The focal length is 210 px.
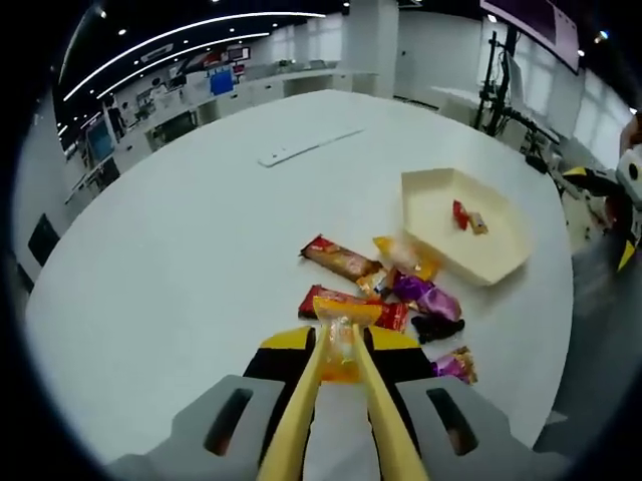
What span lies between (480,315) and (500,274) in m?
0.058

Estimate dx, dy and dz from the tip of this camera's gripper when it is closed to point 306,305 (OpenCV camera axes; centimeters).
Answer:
(-2.5, 1.1, 6.2)

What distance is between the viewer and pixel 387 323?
17.1 cm

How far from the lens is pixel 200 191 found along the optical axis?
332 mm

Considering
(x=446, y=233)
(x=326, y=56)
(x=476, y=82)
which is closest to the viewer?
(x=446, y=233)

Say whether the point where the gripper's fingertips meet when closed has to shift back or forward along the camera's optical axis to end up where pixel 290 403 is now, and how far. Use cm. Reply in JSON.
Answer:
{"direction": "back", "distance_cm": 7.6}

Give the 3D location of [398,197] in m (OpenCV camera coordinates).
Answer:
(0.093, -0.059, 0.304)

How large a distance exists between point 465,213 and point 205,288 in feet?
1.122

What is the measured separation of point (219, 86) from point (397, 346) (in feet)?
8.286

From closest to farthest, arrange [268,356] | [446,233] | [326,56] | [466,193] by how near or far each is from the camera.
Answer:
[268,356]
[446,233]
[466,193]
[326,56]

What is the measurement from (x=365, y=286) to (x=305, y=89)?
345.5 centimetres

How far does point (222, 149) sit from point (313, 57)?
5.471 m

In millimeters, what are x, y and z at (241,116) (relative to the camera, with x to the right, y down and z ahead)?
(-377, -480, 682)

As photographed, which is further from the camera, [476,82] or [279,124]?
[476,82]

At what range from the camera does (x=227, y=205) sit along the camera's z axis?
0.298 m

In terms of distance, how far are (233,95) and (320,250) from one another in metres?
2.260

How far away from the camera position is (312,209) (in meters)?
0.286

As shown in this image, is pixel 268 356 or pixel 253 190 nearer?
pixel 268 356

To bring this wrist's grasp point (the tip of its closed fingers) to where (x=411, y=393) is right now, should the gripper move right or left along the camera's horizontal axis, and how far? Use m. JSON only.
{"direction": "right", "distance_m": 0.027}

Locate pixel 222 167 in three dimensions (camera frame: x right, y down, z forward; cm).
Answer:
(-24.2, -14.8, 38.6)

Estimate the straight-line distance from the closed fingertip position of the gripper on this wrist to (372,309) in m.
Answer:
0.038

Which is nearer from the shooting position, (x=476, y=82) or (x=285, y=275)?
(x=285, y=275)

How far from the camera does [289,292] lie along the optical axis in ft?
0.672

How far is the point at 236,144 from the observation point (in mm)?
469

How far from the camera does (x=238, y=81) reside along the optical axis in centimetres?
345.4

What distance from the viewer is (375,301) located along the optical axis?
18.3 centimetres

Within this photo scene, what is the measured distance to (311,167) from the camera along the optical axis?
1.193 ft
